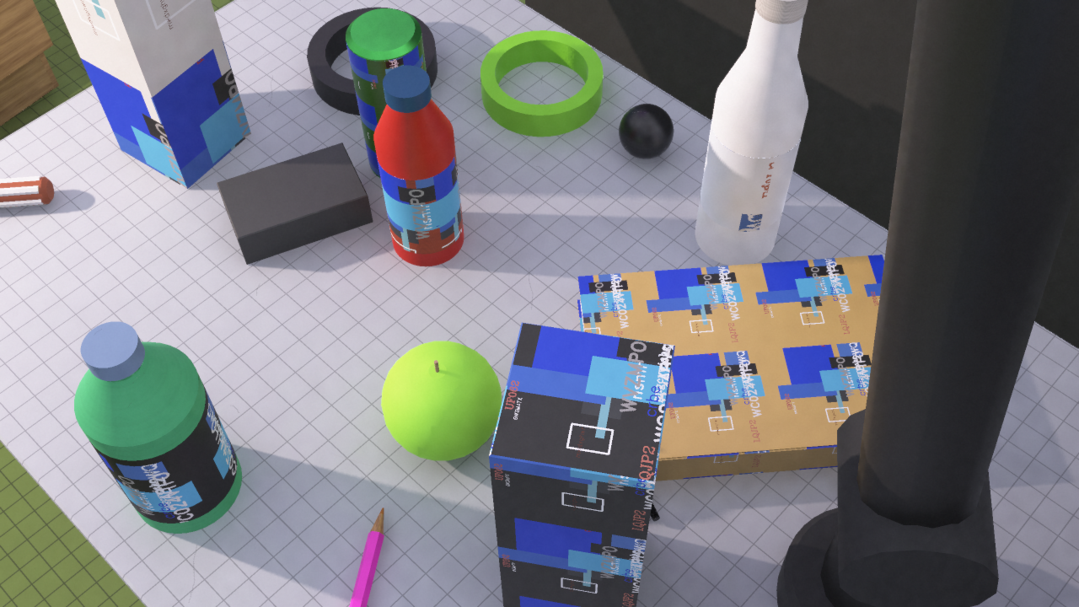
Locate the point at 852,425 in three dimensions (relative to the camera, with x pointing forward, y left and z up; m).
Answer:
(0.595, -0.162, -0.063)

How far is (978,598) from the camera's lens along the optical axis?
22.31 inches

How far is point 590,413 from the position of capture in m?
0.528

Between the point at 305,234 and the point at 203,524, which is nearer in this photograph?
the point at 203,524

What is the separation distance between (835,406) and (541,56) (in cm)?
40.5

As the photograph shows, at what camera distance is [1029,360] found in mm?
792

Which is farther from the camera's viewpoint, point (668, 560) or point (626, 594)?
point (668, 560)

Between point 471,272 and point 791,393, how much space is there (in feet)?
0.812

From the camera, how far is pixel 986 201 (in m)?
0.361

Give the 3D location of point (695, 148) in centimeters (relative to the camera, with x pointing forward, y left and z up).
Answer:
(91.3, -12.4, 12.3)

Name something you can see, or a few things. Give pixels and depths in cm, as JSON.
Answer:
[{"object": "book", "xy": [749, 357], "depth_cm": 76.2}]

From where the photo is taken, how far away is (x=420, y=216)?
0.800 m

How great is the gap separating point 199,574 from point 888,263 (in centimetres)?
47.5

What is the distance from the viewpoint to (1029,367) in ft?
2.589

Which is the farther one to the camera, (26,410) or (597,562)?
(26,410)

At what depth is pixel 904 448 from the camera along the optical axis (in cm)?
49.4

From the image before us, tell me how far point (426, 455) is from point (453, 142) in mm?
211

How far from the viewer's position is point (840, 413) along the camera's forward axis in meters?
0.736
